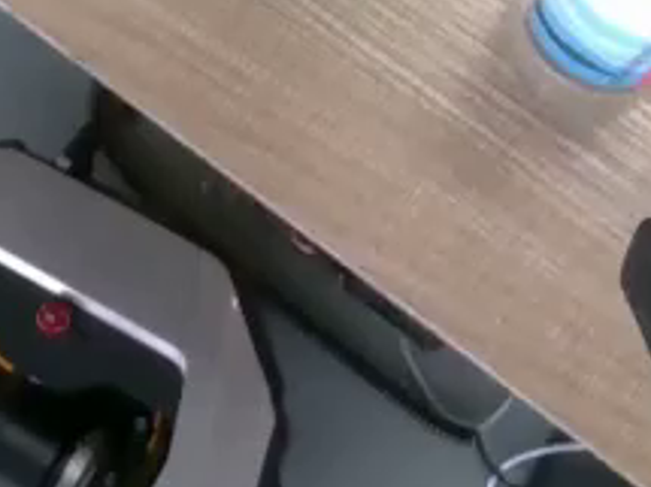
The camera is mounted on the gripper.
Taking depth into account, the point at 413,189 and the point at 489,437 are seven hundred eighty-six millimetres apart.
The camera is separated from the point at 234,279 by one thousand one hundred five millimetres.
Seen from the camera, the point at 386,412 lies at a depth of one thousand one hundred one millimetres.
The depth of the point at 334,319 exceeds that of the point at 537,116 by seven hundred forty-six millimetres.
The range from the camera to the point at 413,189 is three hundred sixty-two millimetres.
